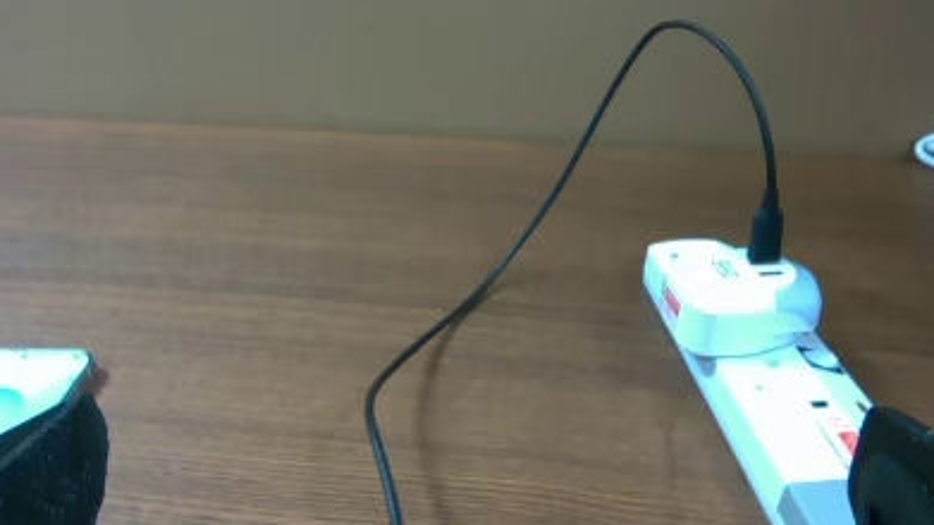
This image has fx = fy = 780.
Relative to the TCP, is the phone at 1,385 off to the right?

no

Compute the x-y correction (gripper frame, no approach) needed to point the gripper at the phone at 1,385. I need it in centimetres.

left 22.2 centimeters, down 17.1 centimeters

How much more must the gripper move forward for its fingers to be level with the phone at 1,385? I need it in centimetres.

20.6 centimeters

